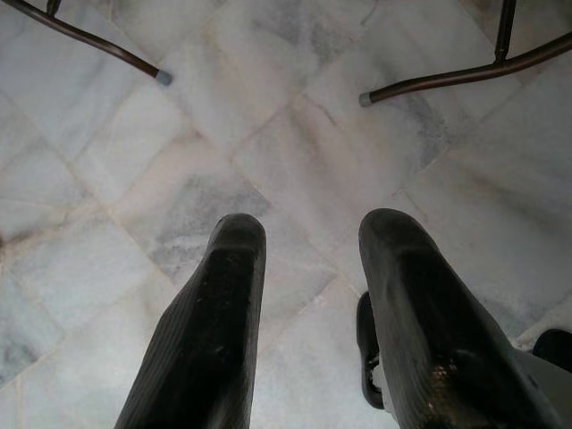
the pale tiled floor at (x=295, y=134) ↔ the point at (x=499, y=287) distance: 451 mm
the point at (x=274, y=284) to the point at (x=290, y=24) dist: 510 mm
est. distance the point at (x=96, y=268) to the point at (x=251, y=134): 399 mm
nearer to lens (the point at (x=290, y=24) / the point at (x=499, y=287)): the point at (x=499, y=287)
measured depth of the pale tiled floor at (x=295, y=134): 695 mm
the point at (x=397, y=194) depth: 658 mm
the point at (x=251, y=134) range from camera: 704 mm
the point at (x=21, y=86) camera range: 797 mm
